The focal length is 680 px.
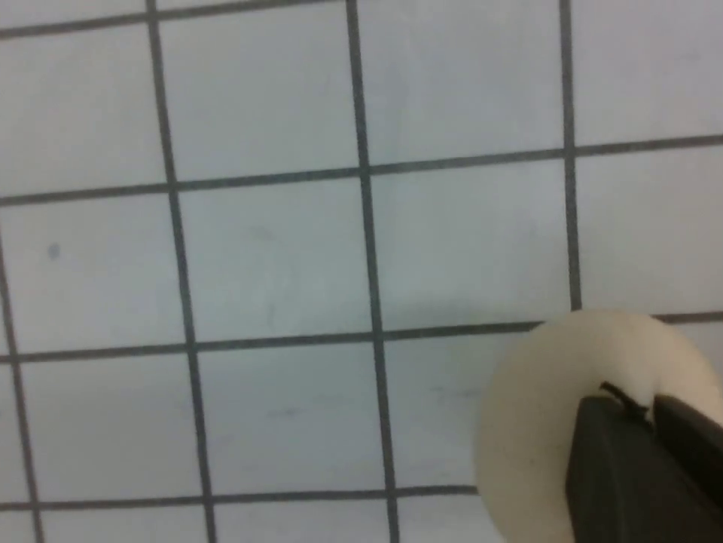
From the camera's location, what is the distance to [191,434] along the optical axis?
0.564 ft

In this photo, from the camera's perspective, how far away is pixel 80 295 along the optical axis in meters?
0.172

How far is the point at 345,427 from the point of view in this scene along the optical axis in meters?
0.168

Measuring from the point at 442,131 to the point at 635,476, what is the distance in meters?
0.092

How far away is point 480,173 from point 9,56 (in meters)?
0.118

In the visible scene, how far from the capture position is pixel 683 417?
0.347 ft

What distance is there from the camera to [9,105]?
16.9 centimetres

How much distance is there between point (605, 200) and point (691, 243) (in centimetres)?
2.2

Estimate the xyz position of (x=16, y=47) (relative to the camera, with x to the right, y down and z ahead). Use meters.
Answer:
(-0.084, -0.055, 0.168)

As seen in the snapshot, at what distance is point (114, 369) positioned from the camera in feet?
0.567

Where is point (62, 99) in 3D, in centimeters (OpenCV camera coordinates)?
(-7.3, -4.2, 16.8)

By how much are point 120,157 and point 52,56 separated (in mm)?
29

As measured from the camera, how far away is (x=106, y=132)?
16.7cm

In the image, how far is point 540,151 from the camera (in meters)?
0.157

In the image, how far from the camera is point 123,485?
175 millimetres

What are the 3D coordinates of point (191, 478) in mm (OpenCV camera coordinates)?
(-43, 53, 173)

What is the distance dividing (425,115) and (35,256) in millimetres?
103

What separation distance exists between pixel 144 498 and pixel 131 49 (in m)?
0.112
